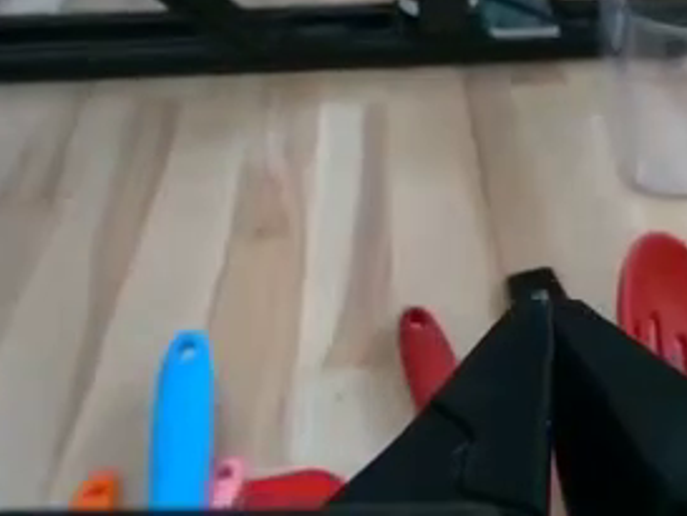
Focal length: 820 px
Judging from the image, how far is point (479, 225) from point (250, 41)?
A. 0.239 m
B. 0.124 m
A
what's the real distance point (529, 328) to point (512, 21)
A. 0.145 m
B. 0.222 m
C. 0.517 m
D. 0.339 m
C
How far are point (268, 174) and point (522, 295) from each other?
A. 0.343 m
B. 0.667 m
C. 0.177 m
C
Checking: how far is point (184, 84) from my camera right now?
A. 0.324 m
B. 0.182 m
C. 0.578 m
C
camera to point (250, 41) distance pls
A. 0.937 m
B. 0.580 m
B
Which sits closer to the camera, point (529, 328) or point (512, 21), in this frame?
A. point (529, 328)
B. point (512, 21)
A
Does point (522, 295) appear deeper in the image than point (268, 174)?
A. No
B. Yes
A
If I'm looking through this camera, how far away is point (479, 225)?
A. 0.244 m
B. 0.137 m
C. 0.077 m
D. 0.436 m
D
